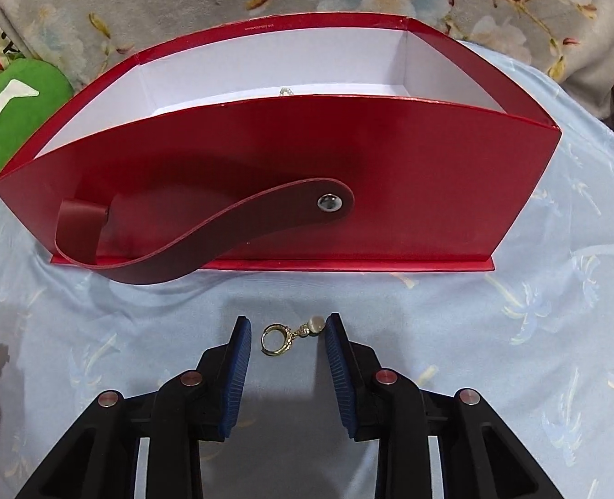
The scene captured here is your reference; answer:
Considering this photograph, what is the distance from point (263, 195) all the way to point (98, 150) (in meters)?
0.074

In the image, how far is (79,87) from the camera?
38.3cm

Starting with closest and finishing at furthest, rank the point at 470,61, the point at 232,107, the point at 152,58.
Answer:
the point at 232,107, the point at 470,61, the point at 152,58

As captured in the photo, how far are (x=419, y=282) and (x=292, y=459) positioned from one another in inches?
4.09

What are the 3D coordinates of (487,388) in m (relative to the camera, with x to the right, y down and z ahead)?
(0.086, 0.064, 0.101)

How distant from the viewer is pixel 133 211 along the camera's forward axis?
0.120m

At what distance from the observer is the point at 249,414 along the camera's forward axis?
0.105 meters

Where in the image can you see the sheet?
(561, 336)

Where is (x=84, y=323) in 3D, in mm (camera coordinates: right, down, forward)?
(-138, 46, 132)

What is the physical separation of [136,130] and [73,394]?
147 mm

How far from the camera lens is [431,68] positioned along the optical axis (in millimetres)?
194

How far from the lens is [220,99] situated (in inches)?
11.39

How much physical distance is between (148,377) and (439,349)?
14.2cm

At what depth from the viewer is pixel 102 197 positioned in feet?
0.364

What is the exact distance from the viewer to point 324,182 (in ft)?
0.334

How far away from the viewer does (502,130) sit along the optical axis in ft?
0.247

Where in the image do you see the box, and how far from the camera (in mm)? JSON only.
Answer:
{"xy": [424, 154], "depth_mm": 89}

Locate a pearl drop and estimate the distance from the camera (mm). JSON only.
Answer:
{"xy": [287, 336], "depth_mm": 126}

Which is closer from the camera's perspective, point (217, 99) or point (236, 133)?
point (236, 133)

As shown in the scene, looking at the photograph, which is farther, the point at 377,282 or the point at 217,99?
the point at 217,99
